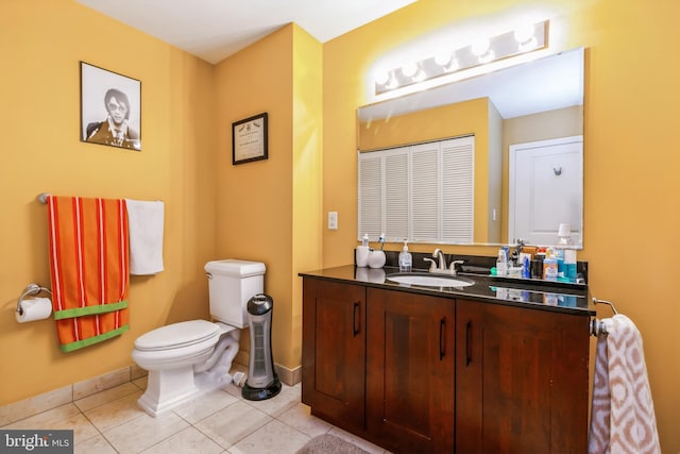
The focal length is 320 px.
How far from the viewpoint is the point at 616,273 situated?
1444mm

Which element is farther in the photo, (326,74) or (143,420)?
(326,74)

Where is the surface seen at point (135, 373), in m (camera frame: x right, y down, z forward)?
(-1.49, 1.07, 2.29)

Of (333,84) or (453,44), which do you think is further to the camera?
(333,84)

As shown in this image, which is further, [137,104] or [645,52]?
[137,104]

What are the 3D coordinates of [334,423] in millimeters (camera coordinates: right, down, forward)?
(-32, 1075, 1725)

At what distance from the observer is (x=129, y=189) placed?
228 centimetres

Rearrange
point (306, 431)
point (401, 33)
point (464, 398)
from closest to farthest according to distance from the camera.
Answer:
point (464, 398) → point (306, 431) → point (401, 33)

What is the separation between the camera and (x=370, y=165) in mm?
2230

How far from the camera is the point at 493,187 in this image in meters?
1.75

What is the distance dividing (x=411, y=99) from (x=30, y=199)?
2.39m

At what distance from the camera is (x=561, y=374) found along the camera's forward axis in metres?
1.09

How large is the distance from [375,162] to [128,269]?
1.87 m

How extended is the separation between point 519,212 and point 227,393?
2129mm

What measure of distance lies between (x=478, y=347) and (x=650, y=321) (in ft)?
2.71

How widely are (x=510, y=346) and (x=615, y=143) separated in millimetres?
1077

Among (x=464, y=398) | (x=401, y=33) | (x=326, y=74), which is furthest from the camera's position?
(x=326, y=74)

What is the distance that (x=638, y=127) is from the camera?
1.40 metres

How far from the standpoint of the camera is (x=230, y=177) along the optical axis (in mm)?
2707

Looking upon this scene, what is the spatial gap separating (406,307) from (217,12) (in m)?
2.21

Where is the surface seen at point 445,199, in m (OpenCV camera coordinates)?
(0.64, -0.17, 1.92)

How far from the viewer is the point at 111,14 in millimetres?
2129

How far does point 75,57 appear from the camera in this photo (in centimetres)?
202
